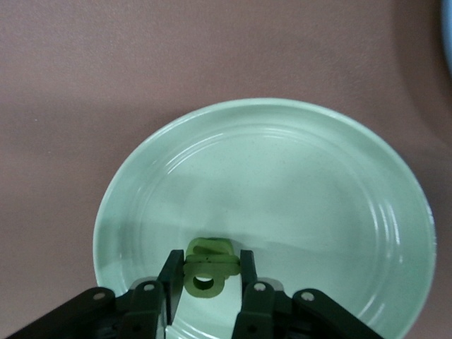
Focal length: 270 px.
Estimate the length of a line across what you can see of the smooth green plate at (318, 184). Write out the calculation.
Actual size ≈ 18.5 cm
Edges: (96, 218), (433, 218)
Size in the image = 433 - 96 = 337 px
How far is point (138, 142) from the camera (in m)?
0.171
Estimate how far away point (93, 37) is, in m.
0.156
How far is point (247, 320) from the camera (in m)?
0.089
